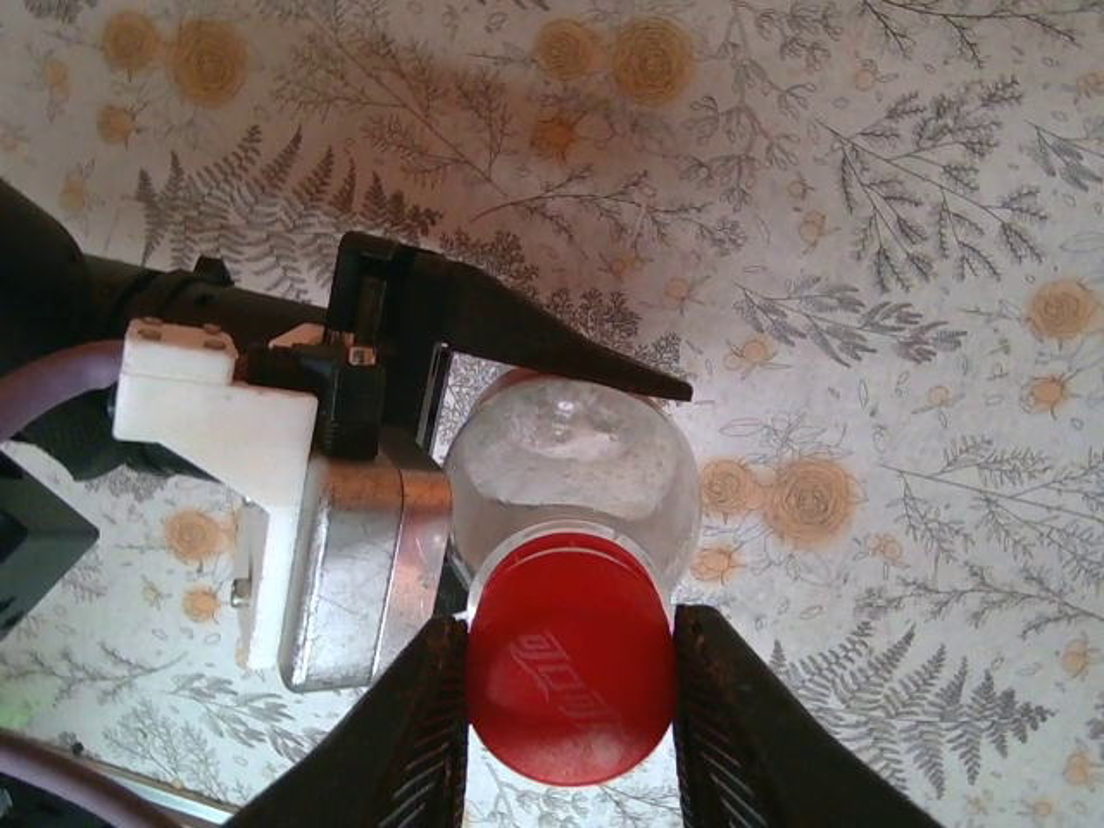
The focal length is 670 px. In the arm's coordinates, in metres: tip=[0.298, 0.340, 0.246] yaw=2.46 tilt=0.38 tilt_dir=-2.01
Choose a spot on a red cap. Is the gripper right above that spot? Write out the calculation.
Red cap: pixel (570, 646)
Spot straight below the gripper: (610, 435)
Gap right in the image ≈ 0.001 m
Gap up in the image ≈ 0.005 m, after correcting for the viewing angle (in raw pixels, the point is below the landing spot)
Image right, in the arm's axes = (cos(yaw), sin(yaw)) = (cos(2.46), sin(2.46)) = (-0.777, 0.630)
Image up, in the arm's axes = (-sin(yaw), cos(yaw)) = (-0.630, -0.777)
Move = gap right × image right + gap up × image up = 0.001 × (-0.777, 0.630) + 0.005 × (-0.630, -0.777) = (-0.004, -0.003) m
New position = tip + move = (0.298, 0.340) + (-0.004, -0.003) = (0.294, 0.337) m
Distance to move = √((-0.004)² + (-0.003)²) = 0.005 m
Lined up (within 0.02 m)? 0.005 < 0.02, so yes
